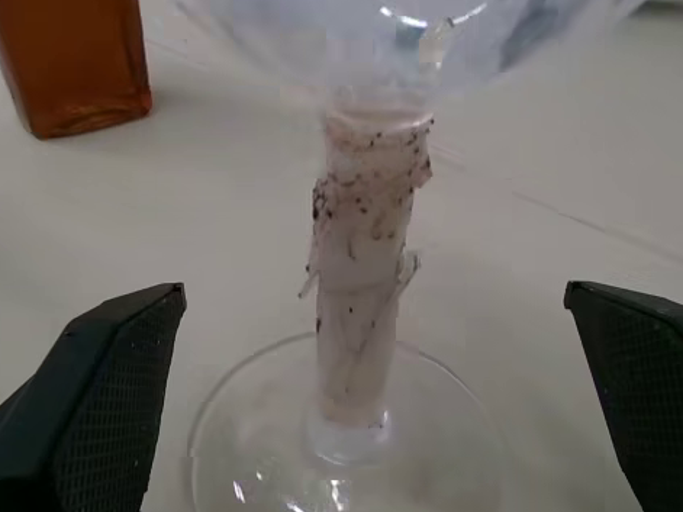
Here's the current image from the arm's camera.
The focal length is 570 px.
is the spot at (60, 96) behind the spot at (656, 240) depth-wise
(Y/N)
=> Y.
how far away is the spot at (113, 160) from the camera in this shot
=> 23 cm.
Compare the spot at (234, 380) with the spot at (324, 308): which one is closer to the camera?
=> The spot at (324, 308).
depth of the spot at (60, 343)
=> 7 cm.
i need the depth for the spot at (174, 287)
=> 10 cm.
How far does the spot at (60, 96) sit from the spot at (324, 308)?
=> 20 cm.
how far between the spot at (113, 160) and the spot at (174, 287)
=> 16 cm.
